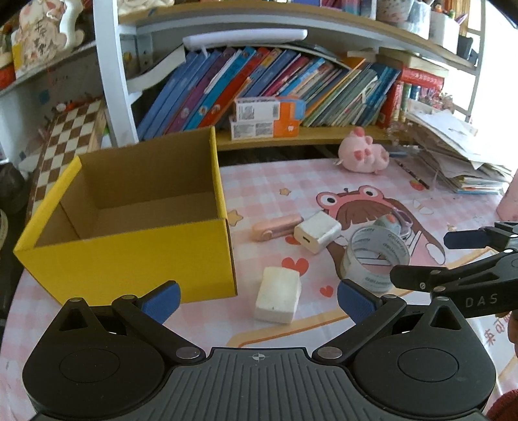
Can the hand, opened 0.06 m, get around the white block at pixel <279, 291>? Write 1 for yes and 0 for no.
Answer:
1
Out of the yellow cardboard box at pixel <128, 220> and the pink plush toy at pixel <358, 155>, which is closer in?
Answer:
yellow cardboard box
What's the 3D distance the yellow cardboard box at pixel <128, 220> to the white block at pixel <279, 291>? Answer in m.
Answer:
0.277
